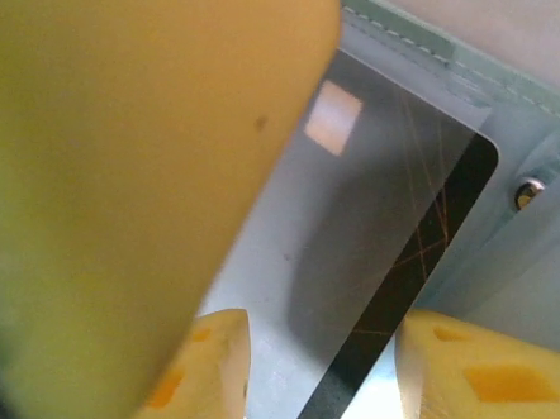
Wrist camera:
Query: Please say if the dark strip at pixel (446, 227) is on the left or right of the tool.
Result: Right.
